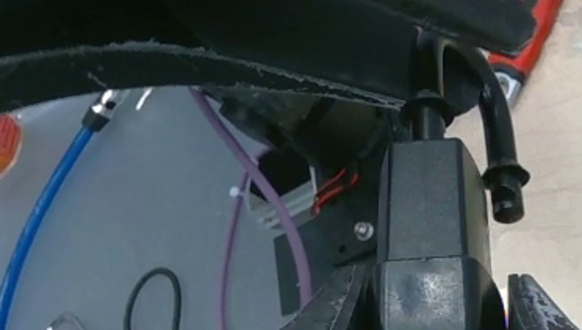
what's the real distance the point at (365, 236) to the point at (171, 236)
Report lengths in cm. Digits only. 20.5
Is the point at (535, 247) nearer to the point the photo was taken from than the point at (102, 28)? no
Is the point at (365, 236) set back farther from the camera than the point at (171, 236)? no
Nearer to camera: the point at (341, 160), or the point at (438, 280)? point at (438, 280)
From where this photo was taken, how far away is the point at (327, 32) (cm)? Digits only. 17.7
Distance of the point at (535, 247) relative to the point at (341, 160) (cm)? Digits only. 16.2
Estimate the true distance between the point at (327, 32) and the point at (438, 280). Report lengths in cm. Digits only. 8.0
